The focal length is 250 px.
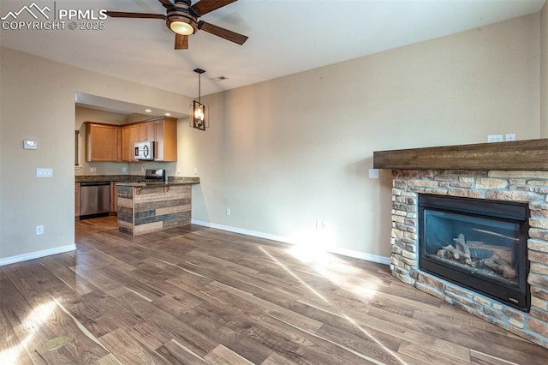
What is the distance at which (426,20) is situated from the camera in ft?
8.30

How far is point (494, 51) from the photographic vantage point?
254 cm

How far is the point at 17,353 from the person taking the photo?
161cm

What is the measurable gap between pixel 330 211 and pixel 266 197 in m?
1.20

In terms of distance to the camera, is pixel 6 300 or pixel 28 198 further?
pixel 28 198

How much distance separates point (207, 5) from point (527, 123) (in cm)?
314

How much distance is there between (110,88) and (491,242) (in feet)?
17.5

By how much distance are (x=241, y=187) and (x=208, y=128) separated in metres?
1.49

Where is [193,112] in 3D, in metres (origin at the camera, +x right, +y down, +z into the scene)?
(-1.20, -1.05, 3.72)

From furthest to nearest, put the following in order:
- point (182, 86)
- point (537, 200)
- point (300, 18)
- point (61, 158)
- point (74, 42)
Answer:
point (182, 86), point (61, 158), point (74, 42), point (300, 18), point (537, 200)

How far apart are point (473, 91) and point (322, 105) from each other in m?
1.76

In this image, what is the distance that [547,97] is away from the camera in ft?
7.13

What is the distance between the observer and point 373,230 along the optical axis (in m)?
3.29

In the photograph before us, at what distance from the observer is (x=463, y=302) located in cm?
216

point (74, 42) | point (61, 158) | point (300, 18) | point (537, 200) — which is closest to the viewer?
point (537, 200)

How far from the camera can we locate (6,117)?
3.14m

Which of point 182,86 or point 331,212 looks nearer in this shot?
point 331,212

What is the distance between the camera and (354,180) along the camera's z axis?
341 cm

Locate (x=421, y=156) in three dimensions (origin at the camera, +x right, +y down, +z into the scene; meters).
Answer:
(1.40, -0.25, 2.35)

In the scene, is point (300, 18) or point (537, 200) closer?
point (537, 200)

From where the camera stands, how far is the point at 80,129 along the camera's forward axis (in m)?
6.37

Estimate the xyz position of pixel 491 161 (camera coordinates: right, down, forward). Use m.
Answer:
(1.65, -0.16, 1.88)

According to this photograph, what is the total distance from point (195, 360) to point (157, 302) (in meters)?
0.88
